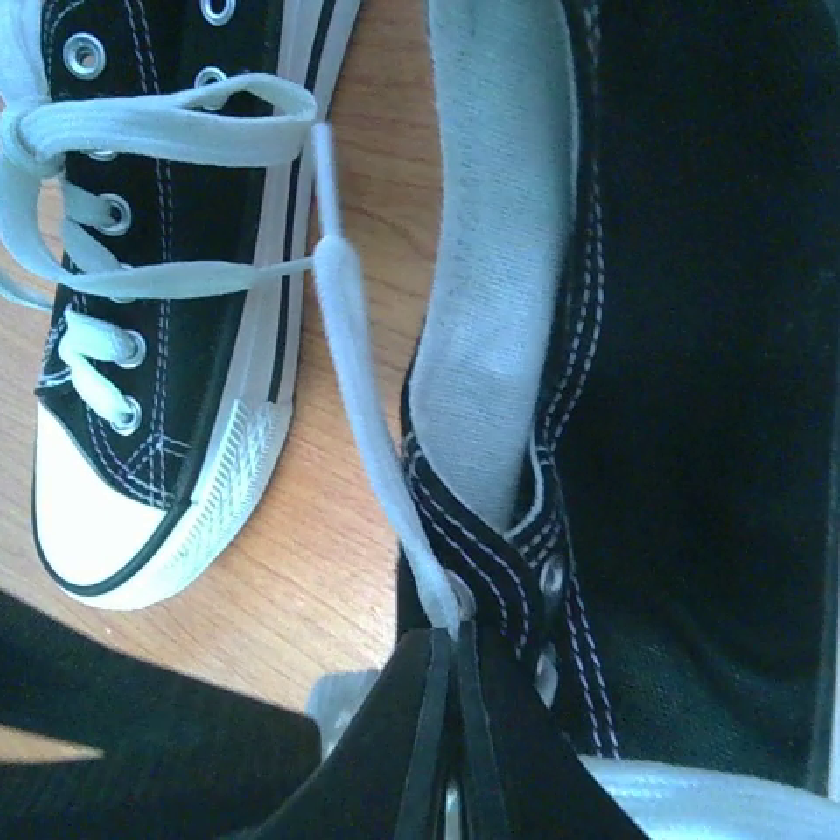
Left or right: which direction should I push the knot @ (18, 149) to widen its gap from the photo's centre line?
left
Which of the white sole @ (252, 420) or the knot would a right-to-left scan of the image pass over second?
the knot
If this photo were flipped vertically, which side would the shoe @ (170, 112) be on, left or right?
left
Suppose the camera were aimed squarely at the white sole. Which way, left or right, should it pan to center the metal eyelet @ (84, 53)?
left
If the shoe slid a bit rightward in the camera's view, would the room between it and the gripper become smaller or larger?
smaller
